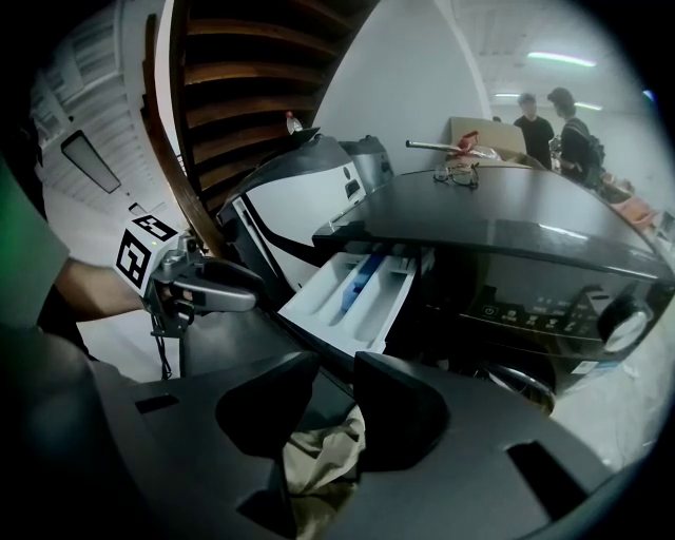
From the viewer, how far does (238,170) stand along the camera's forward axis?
46.53 inches

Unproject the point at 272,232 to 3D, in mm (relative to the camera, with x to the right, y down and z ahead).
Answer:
(-241, -154, 581)

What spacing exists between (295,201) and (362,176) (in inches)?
28.07

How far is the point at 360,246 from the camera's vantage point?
235 mm

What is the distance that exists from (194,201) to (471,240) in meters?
1.659

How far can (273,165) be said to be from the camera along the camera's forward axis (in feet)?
1.514

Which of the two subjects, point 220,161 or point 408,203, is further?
point 220,161

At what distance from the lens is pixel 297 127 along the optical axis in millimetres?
599

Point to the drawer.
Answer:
(353, 296)

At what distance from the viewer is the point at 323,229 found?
317 millimetres

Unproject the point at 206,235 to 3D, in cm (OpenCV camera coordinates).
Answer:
(-111.3, -31.7, 113.7)

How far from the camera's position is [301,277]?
2.235 feet

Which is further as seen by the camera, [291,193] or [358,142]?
[358,142]

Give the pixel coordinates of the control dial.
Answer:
[622,322]

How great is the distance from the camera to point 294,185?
0.462 m

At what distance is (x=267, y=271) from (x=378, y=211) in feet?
2.107

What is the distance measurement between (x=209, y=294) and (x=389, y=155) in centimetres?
170.2

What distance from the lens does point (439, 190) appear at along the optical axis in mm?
285

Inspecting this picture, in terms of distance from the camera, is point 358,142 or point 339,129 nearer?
point 358,142
